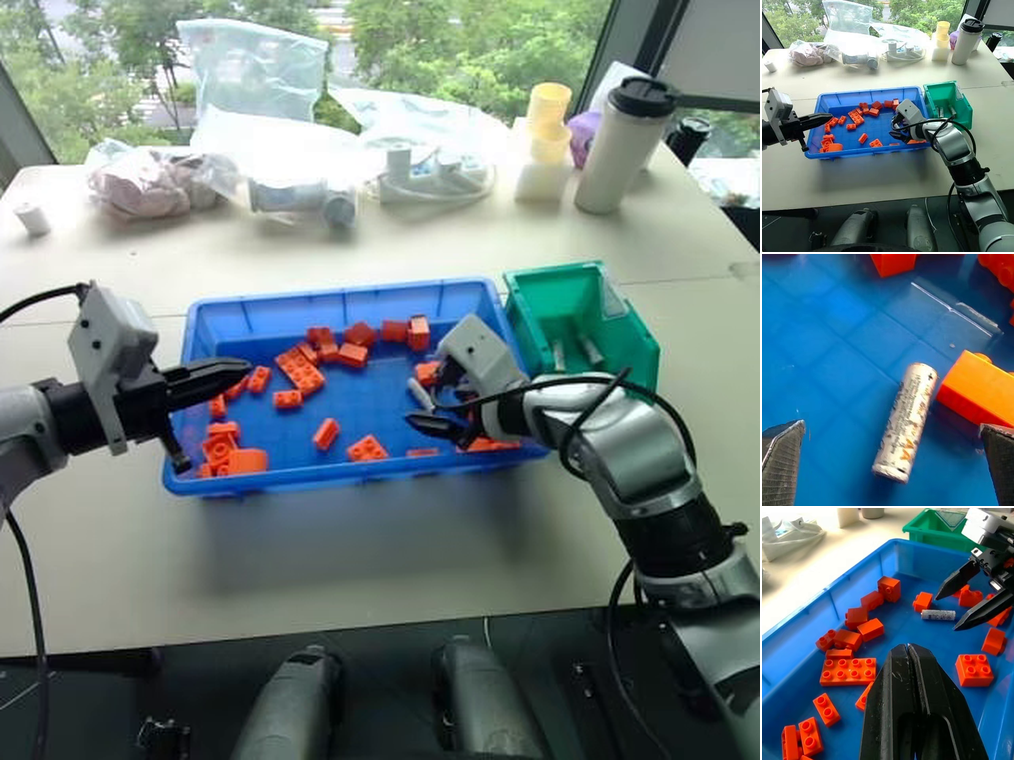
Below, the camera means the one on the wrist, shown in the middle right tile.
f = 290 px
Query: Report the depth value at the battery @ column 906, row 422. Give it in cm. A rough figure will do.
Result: 11
